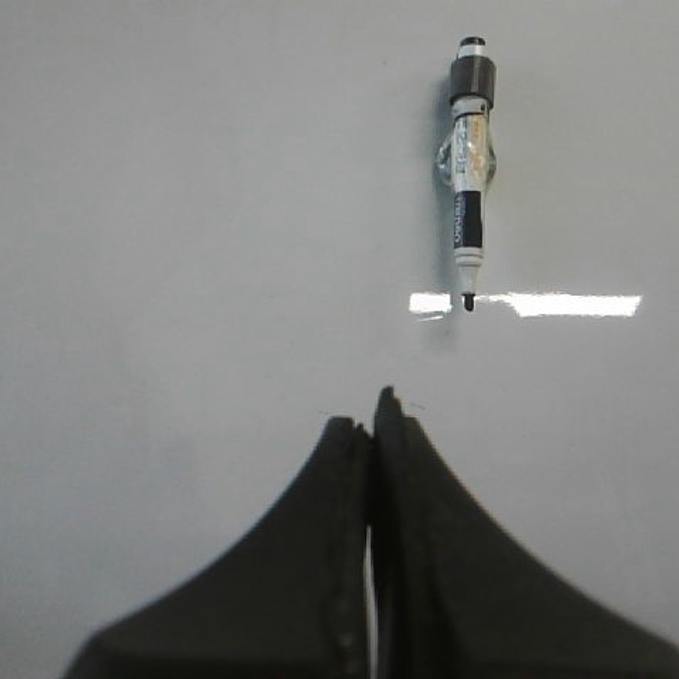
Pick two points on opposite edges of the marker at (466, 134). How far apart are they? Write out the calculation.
Actual size ≈ 13.6 cm
Opposite edges: (466, 38), (466, 309)
Size in pixels = 309 − 38 = 271 px
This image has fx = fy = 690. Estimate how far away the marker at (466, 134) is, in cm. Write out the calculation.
Depth = focal length × actual size / size in pixels = 690 × 13.6 / 271 = 34.6 cm
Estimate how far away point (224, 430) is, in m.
0.354
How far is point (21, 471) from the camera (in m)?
0.351
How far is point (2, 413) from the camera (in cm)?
35.3
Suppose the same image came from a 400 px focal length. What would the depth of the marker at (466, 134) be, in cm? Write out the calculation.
Depth = focal length × actual size / size in pixels = 400 × 13.6 / 271 = 20.1 cm
